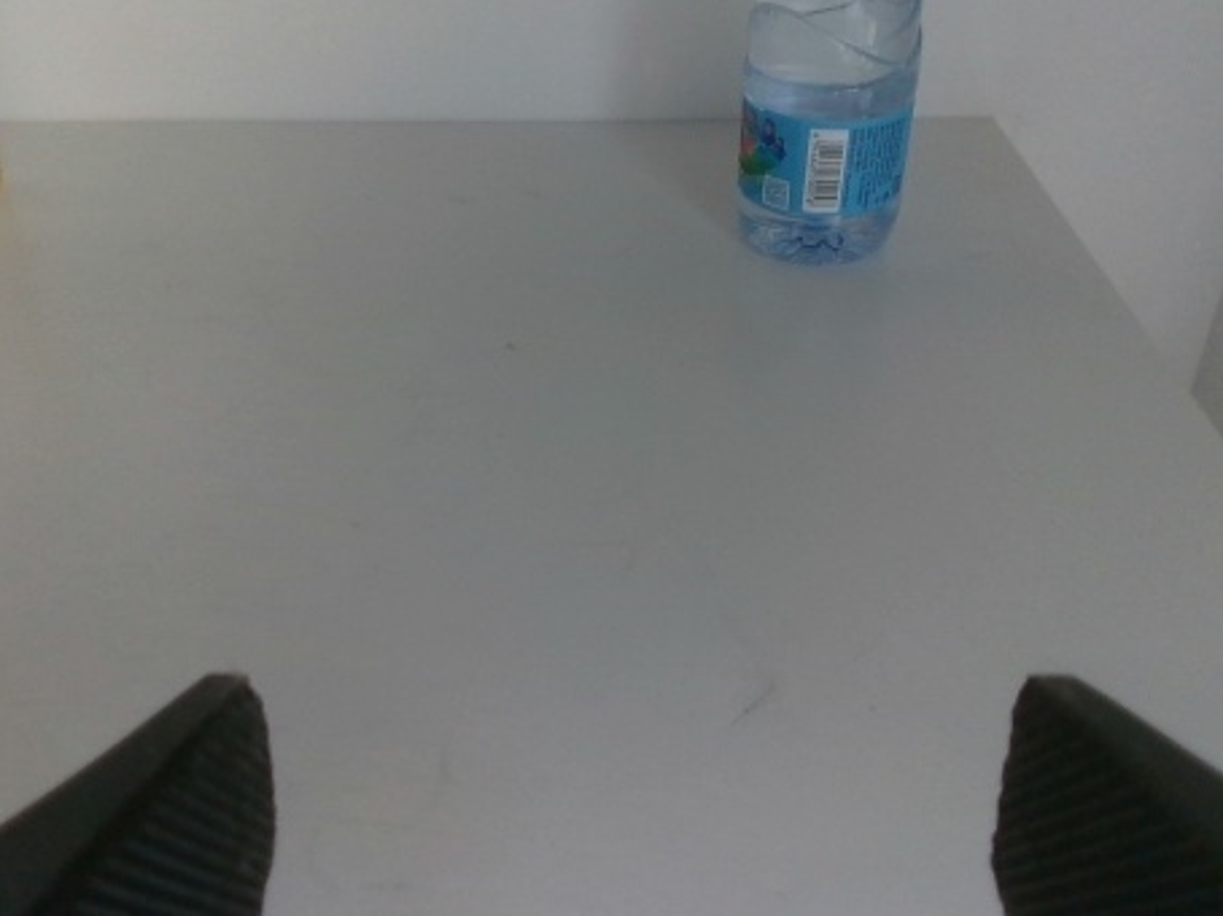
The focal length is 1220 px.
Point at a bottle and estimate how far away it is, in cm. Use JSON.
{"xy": [836, 28], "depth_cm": 42.9}
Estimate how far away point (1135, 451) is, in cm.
39.8
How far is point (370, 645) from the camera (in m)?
0.324
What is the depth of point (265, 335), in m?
0.452
